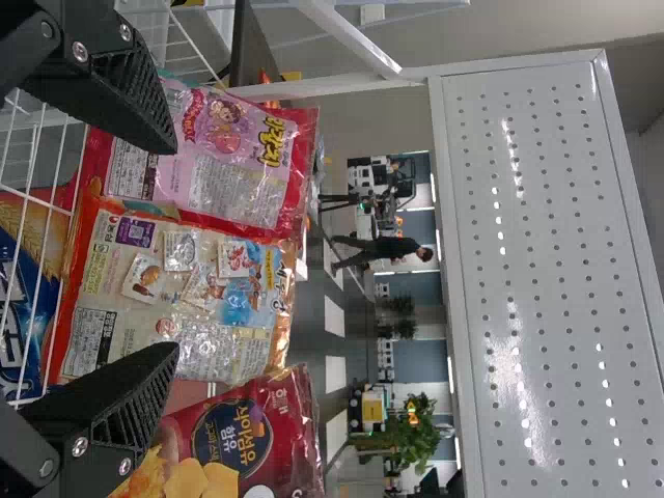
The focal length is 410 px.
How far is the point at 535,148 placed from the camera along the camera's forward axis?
419mm

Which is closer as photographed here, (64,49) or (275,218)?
(64,49)

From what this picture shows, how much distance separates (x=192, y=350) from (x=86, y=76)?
30.3 centimetres

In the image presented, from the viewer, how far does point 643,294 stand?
0.370 m

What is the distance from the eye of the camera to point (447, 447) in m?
6.200

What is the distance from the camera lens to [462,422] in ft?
1.197

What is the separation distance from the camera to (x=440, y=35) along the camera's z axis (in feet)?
6.488

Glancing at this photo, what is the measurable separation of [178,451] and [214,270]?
0.157 m

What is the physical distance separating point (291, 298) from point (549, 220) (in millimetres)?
270

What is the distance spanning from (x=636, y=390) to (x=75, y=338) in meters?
0.487

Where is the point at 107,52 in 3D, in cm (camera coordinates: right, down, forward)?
(-6.1, -5.2, 10.8)

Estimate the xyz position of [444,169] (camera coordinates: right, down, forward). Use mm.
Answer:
(113, -81, 427)

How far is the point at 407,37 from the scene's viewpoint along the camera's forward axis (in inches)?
78.31

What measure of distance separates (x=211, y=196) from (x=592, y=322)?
0.390 m

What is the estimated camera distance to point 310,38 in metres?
1.915

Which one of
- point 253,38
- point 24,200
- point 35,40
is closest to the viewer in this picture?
point 35,40

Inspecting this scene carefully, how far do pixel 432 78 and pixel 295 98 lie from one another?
0.533 feet

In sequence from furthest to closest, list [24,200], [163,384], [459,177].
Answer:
1. [459,177]
2. [24,200]
3. [163,384]

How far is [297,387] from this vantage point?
1.250 ft

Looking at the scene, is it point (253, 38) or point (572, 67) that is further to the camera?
point (253, 38)

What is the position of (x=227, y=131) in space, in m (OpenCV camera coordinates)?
(-0.114, -0.121, 0.428)

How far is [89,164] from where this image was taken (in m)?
0.384

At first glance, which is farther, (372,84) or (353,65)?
(353,65)
